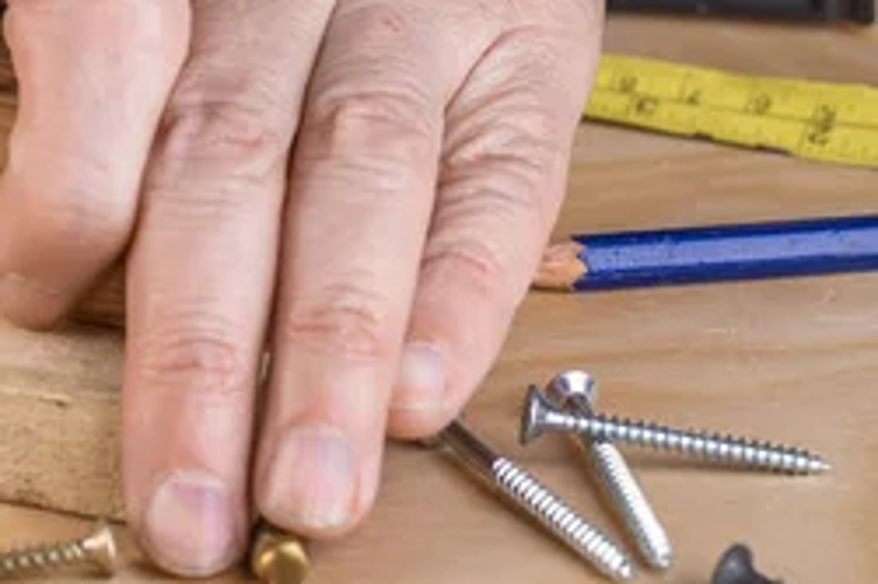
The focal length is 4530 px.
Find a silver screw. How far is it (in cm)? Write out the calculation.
Pixel: (666, 438)
Edges: (526, 414), (827, 466)
Apparent span = √((827 - 526)² + (466 - 414)²) = 305 px
Real span ≈ 4.0 cm
Distance from the camera = focal length · real span / apparent span = 4530 · 4.0 / 305 = 59.4 cm
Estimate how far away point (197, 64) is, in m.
0.612
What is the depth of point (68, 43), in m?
0.601
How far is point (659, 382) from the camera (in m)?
0.613
